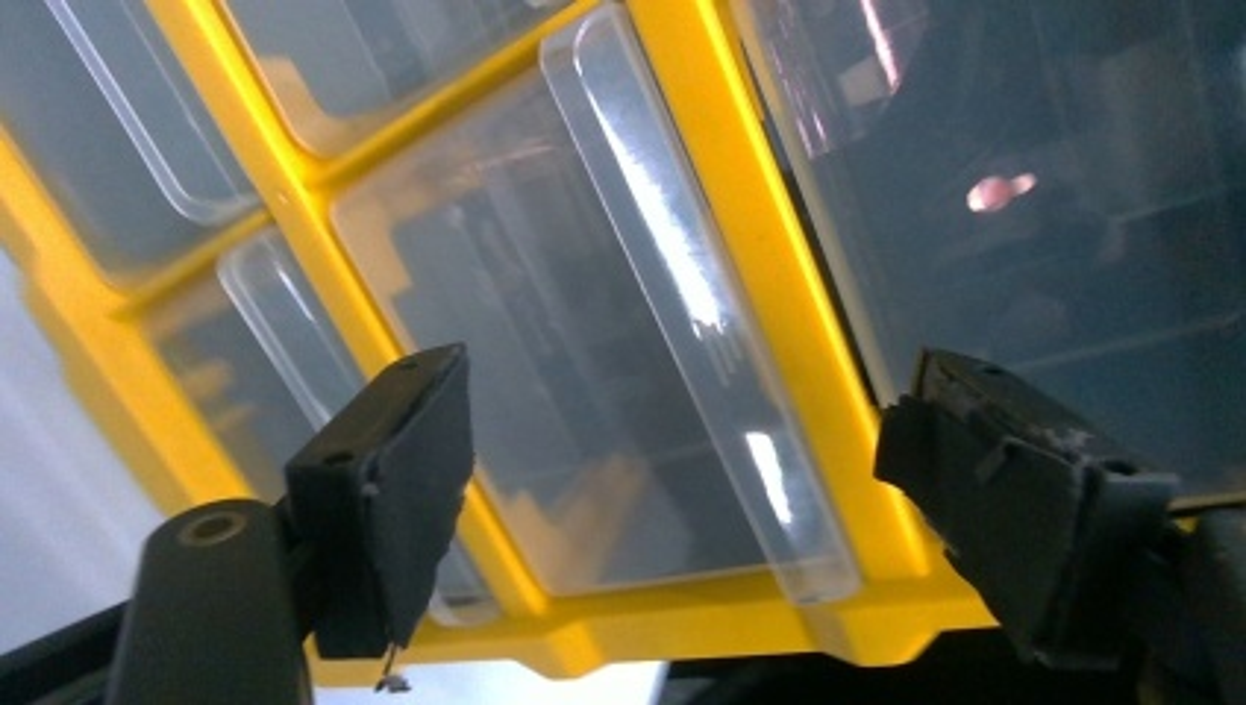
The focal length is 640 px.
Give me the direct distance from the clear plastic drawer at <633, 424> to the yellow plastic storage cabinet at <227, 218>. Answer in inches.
Approximately 4.2 inches

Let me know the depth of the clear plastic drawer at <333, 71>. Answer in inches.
Approximately 5.1 inches

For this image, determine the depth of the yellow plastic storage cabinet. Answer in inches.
Approximately 5.8 inches

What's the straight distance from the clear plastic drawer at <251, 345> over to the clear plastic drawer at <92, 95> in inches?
Approximately 2.8 inches

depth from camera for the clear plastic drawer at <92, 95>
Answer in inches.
Approximately 6.2 inches

